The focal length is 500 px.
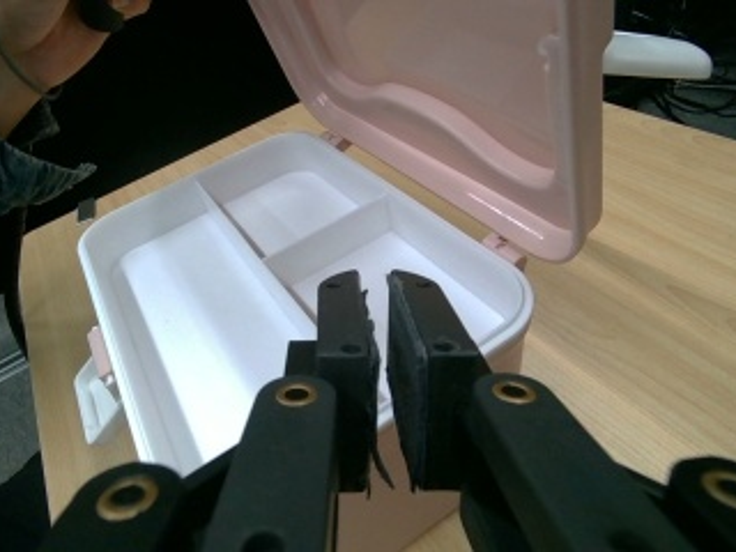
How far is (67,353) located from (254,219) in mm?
227

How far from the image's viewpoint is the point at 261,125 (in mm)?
647

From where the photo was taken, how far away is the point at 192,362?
0.234 meters

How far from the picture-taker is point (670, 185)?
1.403ft

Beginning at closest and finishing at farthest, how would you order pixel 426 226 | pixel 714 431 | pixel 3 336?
pixel 426 226 < pixel 714 431 < pixel 3 336

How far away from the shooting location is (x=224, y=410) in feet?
0.696

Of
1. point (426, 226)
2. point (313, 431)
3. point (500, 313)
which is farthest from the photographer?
point (426, 226)

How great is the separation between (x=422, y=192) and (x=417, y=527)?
306mm

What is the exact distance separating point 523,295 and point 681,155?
354 millimetres

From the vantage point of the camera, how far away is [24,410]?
1.184 metres

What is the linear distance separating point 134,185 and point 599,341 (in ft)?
1.739

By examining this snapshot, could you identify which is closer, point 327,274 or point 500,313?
point 500,313

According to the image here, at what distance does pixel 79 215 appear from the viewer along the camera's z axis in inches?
21.89

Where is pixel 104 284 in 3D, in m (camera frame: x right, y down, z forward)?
(-0.143, 0.004, 0.261)

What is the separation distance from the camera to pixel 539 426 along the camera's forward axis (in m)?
0.064

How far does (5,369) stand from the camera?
1295 millimetres

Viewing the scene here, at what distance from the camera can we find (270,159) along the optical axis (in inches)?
12.86

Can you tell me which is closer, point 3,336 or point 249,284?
point 249,284

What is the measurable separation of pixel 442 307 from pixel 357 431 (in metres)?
0.027

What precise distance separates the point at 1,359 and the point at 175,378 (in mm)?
1449

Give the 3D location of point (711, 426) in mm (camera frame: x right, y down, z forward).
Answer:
(184, 81, 280)

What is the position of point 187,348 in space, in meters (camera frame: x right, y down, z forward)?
(-0.089, 0.036, 0.240)

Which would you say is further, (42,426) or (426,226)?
(42,426)
